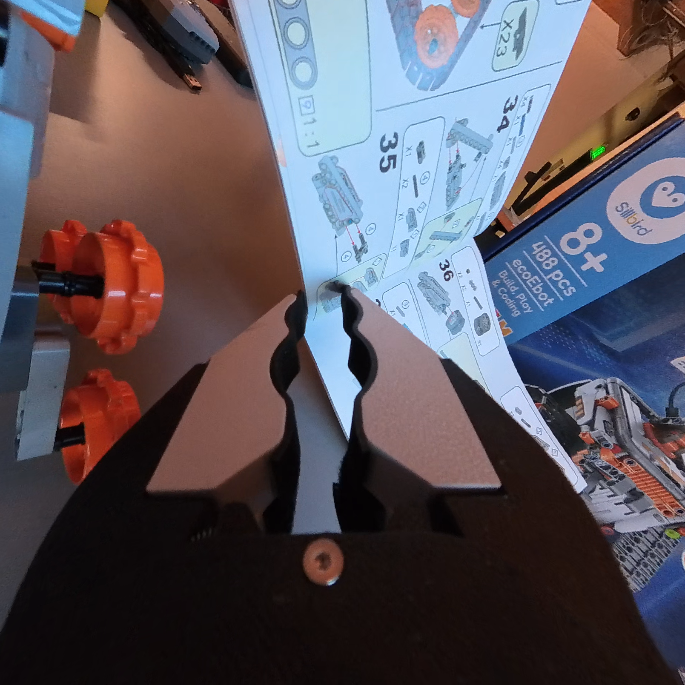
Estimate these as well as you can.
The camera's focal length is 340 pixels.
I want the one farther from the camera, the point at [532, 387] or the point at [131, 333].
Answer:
the point at [532, 387]
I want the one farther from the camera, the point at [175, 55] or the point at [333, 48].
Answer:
the point at [175, 55]
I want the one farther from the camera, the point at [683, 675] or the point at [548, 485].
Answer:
the point at [683, 675]
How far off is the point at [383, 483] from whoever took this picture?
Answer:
7.3 centimeters
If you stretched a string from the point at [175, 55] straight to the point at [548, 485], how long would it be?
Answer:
42.8 centimeters
